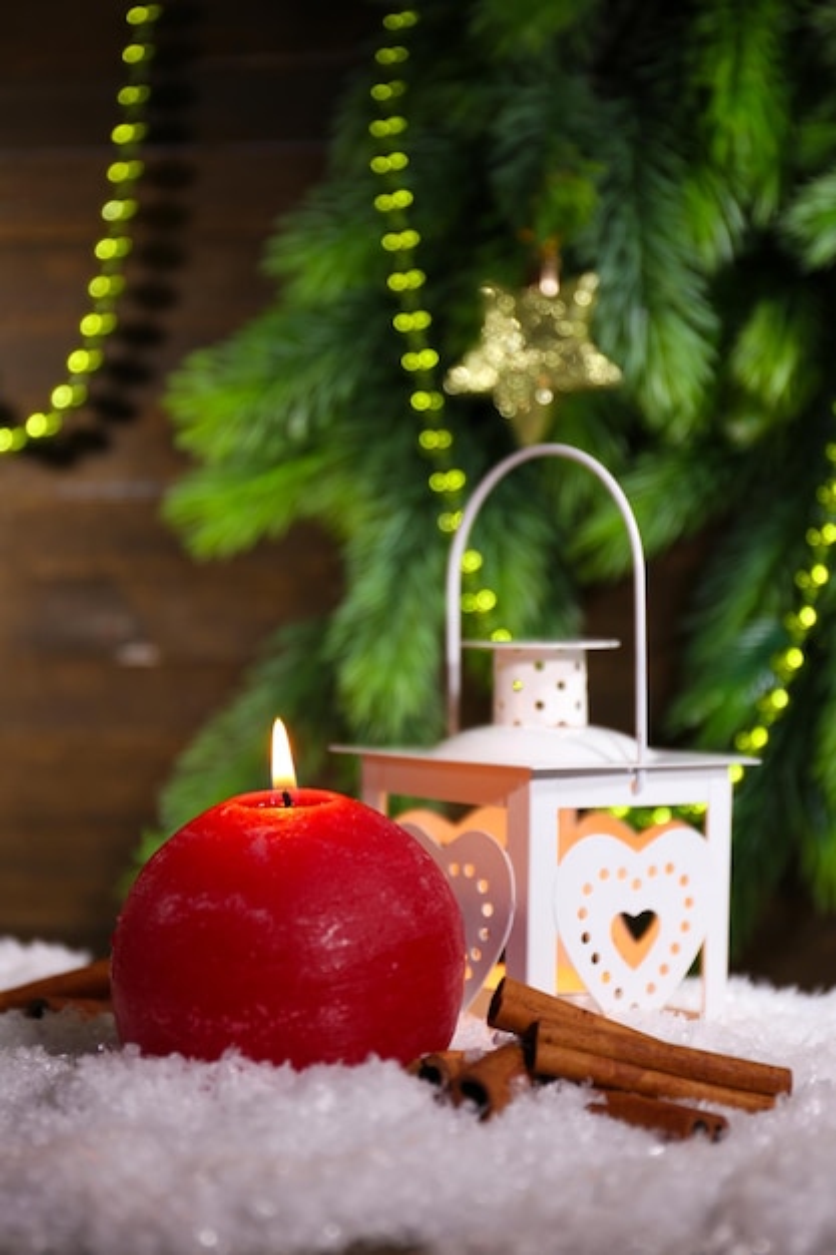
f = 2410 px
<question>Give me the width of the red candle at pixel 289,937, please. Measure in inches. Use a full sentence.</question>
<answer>The breadth of the red candle at pixel 289,937 is about 3.1 inches.</answer>
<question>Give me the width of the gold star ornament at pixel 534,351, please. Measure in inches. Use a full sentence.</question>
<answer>The breadth of the gold star ornament at pixel 534,351 is about 2.1 inches.</answer>
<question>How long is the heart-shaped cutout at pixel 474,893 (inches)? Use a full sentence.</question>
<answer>The length of the heart-shaped cutout at pixel 474,893 is about 1.7 inches.</answer>
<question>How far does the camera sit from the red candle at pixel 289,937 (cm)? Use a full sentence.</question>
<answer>The distance between the lens and the red candle at pixel 289,937 is 53.6 centimeters.</answer>
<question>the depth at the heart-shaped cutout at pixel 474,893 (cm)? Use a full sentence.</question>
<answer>The heart-shaped cutout at pixel 474,893 has a depth from the camera of 62.3 centimeters.</answer>
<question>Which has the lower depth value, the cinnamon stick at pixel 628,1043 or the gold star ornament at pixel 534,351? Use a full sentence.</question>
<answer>Checking the cinnamon stick at pixel 628,1043 against the gold star ornament at pixel 534,351, the one with less depth is the cinnamon stick.</answer>
